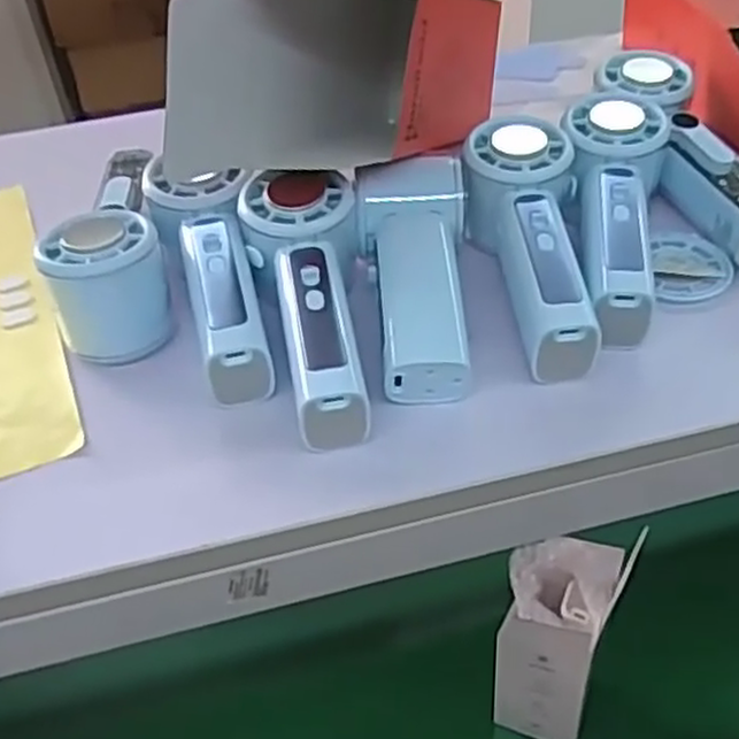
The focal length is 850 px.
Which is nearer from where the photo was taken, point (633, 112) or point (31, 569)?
point (31, 569)

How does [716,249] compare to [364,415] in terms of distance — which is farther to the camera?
[716,249]

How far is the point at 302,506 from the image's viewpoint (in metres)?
0.366

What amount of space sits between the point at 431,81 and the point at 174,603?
0.290 m

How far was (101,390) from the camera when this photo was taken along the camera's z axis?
42.2cm

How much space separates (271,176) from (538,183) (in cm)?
13.9

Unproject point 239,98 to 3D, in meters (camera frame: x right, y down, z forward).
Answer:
(-0.061, -0.127, 0.395)

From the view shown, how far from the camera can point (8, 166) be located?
2.199ft

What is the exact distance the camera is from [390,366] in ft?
1.268

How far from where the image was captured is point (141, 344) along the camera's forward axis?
1.433 ft

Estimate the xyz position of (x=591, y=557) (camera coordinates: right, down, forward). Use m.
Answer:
(0.171, 0.145, 0.654)

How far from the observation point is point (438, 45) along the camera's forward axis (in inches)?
16.88

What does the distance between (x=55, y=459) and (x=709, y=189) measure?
1.186 ft

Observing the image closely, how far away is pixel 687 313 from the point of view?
0.435m

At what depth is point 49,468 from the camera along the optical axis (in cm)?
38.5

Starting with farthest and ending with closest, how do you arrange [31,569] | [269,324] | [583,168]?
[583,168]
[269,324]
[31,569]

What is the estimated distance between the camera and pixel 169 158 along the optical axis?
366 millimetres

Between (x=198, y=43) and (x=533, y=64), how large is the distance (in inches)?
14.42

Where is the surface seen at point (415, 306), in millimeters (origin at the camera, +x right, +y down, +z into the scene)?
(22, -30, 408)

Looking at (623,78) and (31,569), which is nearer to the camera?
(31,569)

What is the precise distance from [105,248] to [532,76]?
1.229 feet

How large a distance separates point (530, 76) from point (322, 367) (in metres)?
0.370

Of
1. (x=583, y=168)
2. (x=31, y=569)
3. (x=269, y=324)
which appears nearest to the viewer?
(x=31, y=569)
